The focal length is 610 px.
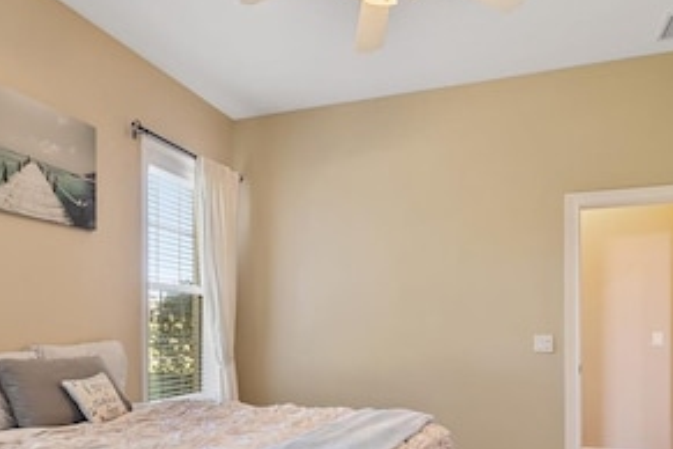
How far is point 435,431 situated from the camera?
8.91 feet

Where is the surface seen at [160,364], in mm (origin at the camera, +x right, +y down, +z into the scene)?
(-1217, 983, 4046)

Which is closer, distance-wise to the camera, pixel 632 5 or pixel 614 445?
pixel 632 5

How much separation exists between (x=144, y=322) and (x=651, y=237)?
417 cm

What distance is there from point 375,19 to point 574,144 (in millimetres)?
2046

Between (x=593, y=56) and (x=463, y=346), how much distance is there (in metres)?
2.08

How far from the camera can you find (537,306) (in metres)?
4.22

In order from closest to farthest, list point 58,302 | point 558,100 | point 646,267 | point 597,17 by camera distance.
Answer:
point 58,302 → point 597,17 → point 558,100 → point 646,267

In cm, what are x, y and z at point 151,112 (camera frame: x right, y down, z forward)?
(-123, -70, 416)

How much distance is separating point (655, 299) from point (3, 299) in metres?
4.89

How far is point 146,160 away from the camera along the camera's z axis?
13.2 feet

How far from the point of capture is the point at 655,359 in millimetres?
5112

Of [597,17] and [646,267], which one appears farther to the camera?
[646,267]

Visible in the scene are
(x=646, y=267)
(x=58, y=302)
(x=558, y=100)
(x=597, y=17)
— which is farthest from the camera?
(x=646, y=267)

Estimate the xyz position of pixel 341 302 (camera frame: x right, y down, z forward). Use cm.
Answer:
(3, 64, 473)

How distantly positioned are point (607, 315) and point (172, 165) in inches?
151

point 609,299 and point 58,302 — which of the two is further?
point 609,299

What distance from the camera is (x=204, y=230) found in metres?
4.48

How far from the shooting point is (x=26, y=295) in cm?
298

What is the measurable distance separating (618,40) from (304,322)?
2841 millimetres

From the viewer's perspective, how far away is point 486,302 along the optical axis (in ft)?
14.3

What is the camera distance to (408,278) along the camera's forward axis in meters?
4.58

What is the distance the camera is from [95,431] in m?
2.41
